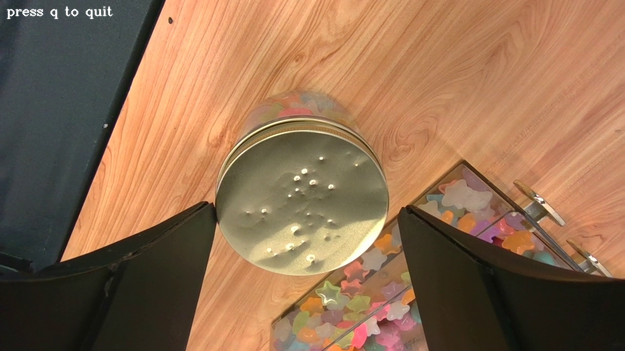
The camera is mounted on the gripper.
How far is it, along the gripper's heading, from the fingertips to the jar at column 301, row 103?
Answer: To be level with the jar at column 301, row 103, the gripper must still advance 5.1 centimeters.
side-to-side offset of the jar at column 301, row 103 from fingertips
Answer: Measured left/right from the fingertips, the jar at column 301, row 103 sits 0.3 centimeters to the left.
